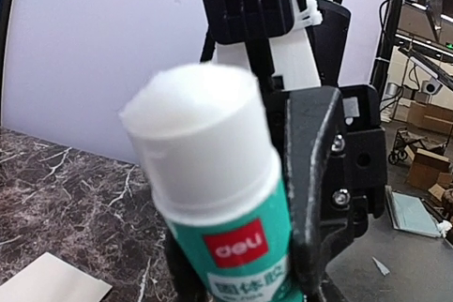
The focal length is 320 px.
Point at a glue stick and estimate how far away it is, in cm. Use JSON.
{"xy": [195, 123], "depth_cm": 5.2}
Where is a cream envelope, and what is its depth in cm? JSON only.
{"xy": [45, 301], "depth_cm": 26.8}
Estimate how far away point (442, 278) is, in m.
0.465
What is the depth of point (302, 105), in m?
0.119
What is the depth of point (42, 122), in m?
0.763
